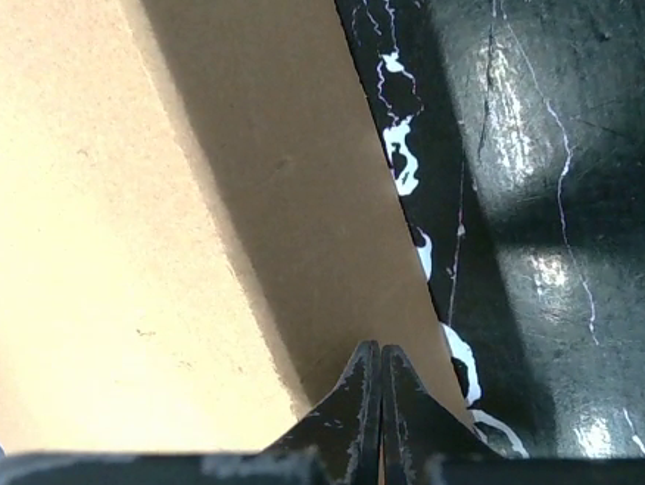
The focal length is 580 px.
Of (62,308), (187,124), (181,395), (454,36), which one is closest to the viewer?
(187,124)

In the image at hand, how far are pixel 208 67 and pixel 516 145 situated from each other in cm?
7.5

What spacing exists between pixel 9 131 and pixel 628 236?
0.521ft

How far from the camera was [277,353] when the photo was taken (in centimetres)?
12.9

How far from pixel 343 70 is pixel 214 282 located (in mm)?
66

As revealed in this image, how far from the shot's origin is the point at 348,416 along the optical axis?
9.3 cm

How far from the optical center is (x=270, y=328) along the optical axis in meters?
0.128

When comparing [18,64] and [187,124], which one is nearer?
[187,124]

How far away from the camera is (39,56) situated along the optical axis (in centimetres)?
13.6

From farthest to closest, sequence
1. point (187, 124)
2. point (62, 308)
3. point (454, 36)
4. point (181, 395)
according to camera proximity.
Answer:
point (62, 308) → point (181, 395) → point (454, 36) → point (187, 124)

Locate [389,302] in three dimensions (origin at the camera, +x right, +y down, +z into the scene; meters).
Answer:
(0.019, 0.017, 0.161)

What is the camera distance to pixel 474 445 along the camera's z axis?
80mm

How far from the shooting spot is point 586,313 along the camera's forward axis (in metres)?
0.150

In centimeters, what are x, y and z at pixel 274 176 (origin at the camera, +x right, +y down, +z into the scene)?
(-1.0, -1.5, 13.2)

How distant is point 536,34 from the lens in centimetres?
12.9

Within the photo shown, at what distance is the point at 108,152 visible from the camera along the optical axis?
13.6 cm

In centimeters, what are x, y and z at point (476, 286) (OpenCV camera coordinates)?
(4.6, 1.3, 16.8)

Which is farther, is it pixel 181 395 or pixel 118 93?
pixel 181 395

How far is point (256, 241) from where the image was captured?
0.416 ft

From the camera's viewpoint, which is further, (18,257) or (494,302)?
(18,257)

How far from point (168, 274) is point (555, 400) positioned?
0.118 m

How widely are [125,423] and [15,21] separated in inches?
4.95

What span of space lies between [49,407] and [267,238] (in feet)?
0.529
